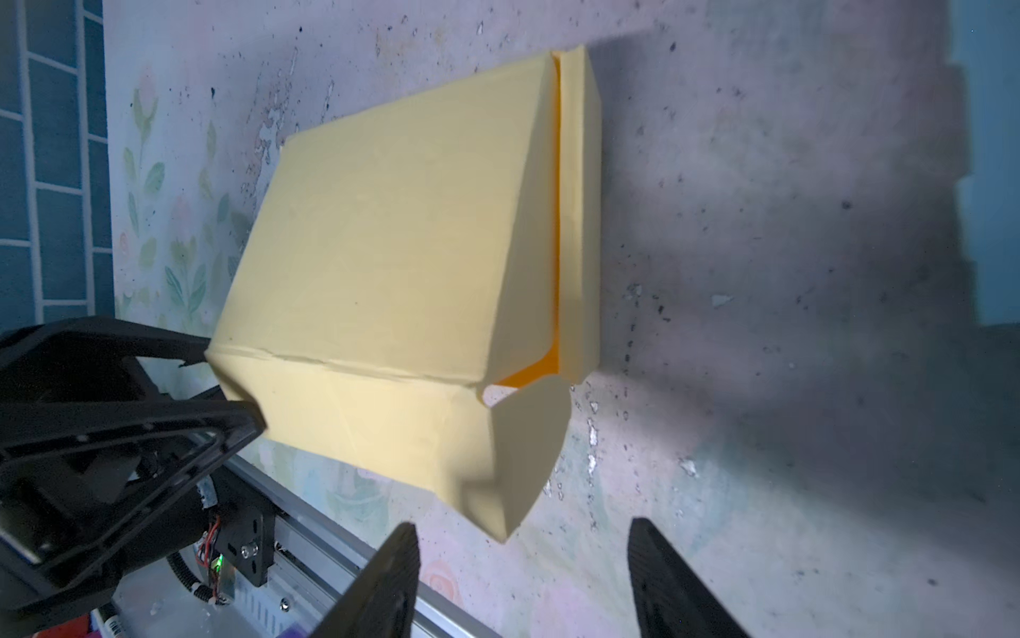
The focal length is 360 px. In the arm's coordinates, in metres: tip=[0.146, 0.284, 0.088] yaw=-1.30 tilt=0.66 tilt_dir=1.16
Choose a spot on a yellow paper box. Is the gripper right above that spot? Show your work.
Yellow paper box: pixel (416, 288)
Where the gripper would land: (527, 526)
Offset right in the picture ≈ -0.037 m
Offset up in the picture ≈ 0.062 m
Picture right, in the arm's axes = (cos(yaw), sin(yaw)) = (cos(-1.30), sin(-1.30)) = (0.267, -0.964)
Picture up, in the arm's axes = (-sin(yaw), cos(yaw)) = (0.964, 0.267)
Move = offset right * picture right + offset up * picture up = -0.037 * (0.267, -0.964) + 0.062 * (0.964, 0.267) = (0.050, 0.052) m
New position = tip + move = (0.146, 0.284) + (0.050, 0.052) = (0.196, 0.336) m
Length of the move = sqrt(0.050^2 + 0.052^2) = 0.072 m
Lined up (within 0.02 m)? 0.072 >= 0.02, so no
